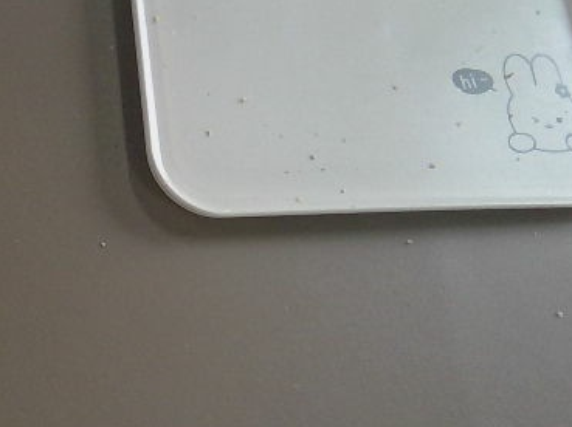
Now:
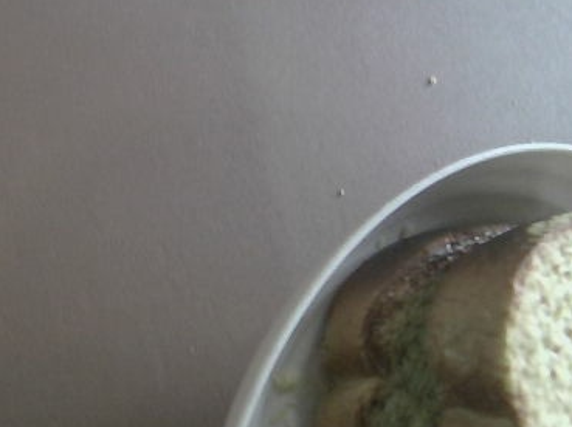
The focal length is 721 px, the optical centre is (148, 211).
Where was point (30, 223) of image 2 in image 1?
out of view
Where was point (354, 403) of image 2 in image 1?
out of view
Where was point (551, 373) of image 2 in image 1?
out of view
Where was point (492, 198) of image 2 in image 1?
out of view
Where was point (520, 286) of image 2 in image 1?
out of view
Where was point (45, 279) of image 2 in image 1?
out of view
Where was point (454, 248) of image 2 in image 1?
out of view
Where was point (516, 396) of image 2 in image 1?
out of view
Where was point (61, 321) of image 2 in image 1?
out of view
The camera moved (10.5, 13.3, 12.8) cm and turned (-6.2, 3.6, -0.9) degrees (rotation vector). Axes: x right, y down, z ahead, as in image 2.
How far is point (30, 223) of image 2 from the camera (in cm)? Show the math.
In image 1: out of view, so can't triangulate
Estimated depth ≈ 21.2 cm
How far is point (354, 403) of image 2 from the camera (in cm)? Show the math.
In image 1: out of view, so can't triangulate
Estimated depth ≈ 15.8 cm
